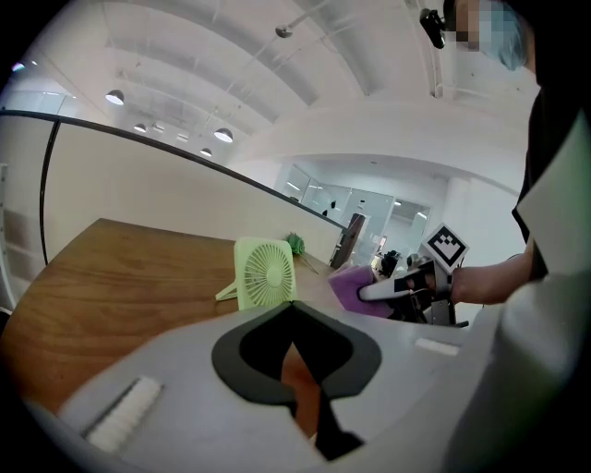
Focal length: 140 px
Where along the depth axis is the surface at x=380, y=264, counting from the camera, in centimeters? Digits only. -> 413.4
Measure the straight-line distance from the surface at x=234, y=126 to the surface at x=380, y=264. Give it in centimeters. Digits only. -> 700.3
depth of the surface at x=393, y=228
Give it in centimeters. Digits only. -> 378.2
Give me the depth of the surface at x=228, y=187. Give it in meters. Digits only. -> 0.492
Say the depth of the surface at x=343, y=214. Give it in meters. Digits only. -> 3.986
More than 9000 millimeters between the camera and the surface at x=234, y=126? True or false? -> False
